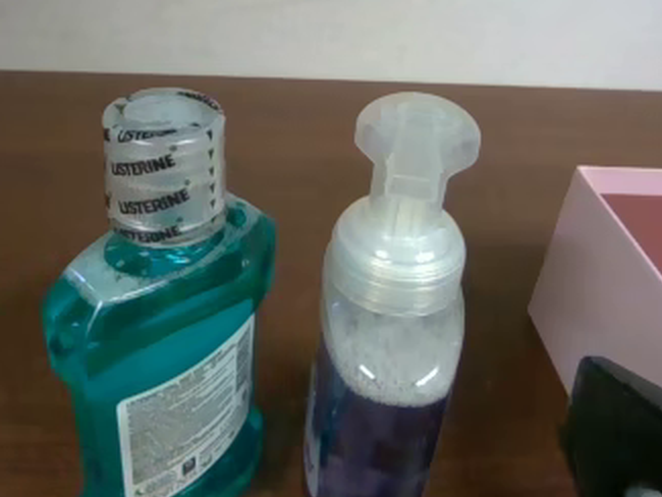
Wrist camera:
what sideways move puts the gripper in line with the teal bottle at column 157, row 294?
Options: left by 0.024 metres | right by 0.024 metres
-> left by 0.024 metres
Give the depth of the teal bottle at column 157, row 294 relative to the camera.
Options: 0.081 metres | 0.174 metres | 0.373 metres | 0.800 metres
-> 0.174 metres
